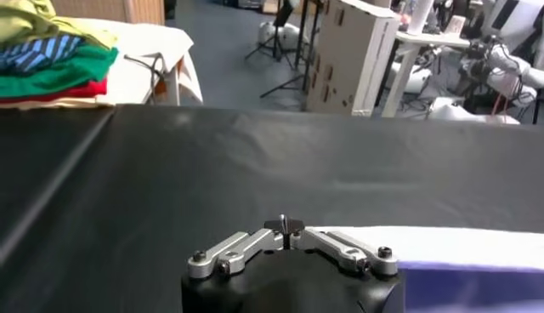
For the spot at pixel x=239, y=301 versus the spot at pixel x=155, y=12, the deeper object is the spot at pixel x=155, y=12.
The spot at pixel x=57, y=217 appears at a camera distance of 303 millimetres.
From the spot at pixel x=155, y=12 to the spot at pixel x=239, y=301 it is 2482 millimetres.
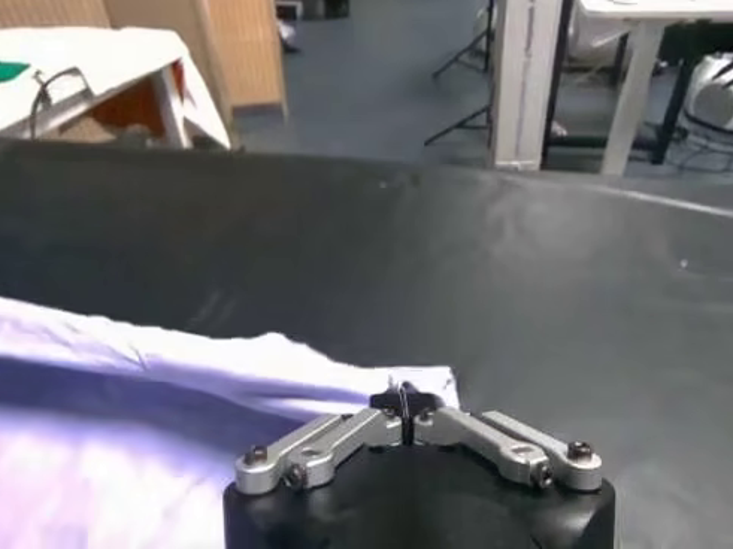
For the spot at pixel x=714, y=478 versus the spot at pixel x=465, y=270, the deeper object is the spot at pixel x=465, y=270.
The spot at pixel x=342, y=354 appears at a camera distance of 346 millimetres.
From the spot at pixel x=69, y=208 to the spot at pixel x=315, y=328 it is 341 millimetres.
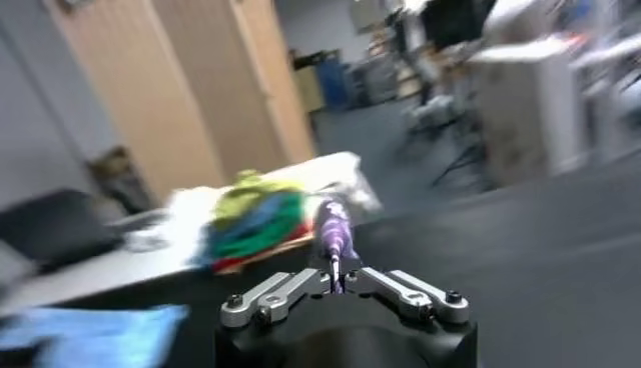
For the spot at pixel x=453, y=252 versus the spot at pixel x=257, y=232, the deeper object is the spot at pixel x=257, y=232.
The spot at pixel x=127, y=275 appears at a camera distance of 863 millimetres.
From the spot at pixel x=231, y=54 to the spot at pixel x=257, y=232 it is 1627 millimetres.
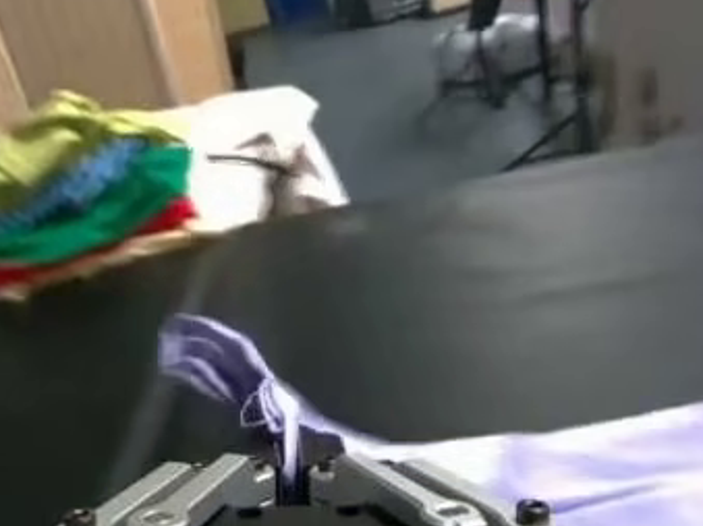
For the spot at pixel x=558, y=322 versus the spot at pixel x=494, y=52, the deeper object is the spot at pixel x=494, y=52.
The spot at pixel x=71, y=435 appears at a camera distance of 406 millimetres.
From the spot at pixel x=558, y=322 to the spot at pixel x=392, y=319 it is 101 millimetres.
